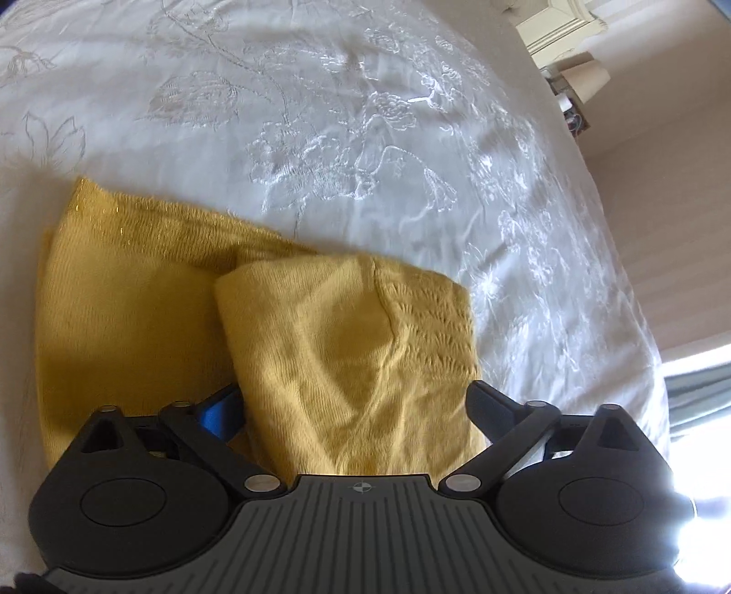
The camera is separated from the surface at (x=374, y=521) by 2.0 inches.
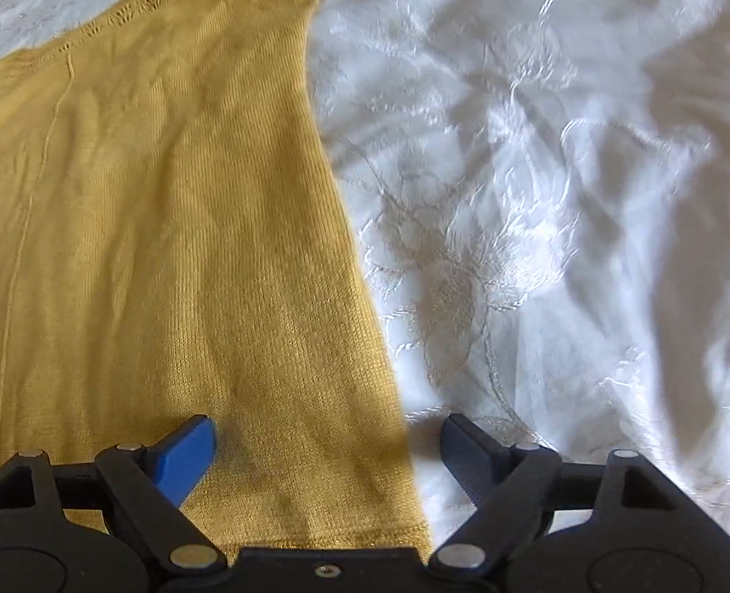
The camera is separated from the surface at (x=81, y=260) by 7.2 inches.
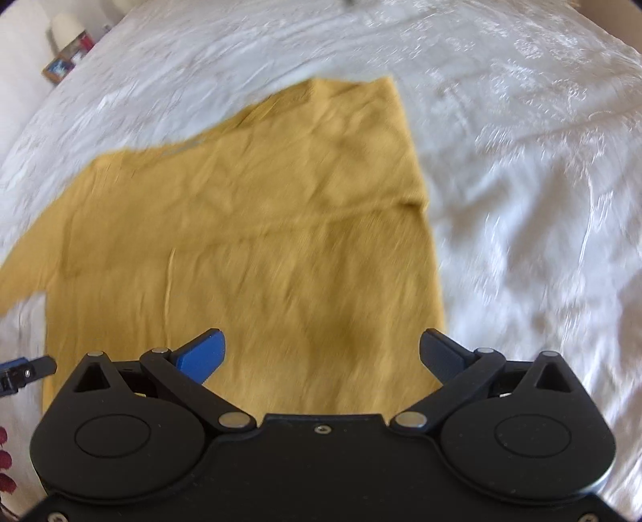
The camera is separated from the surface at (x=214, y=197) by 9.1 inches.
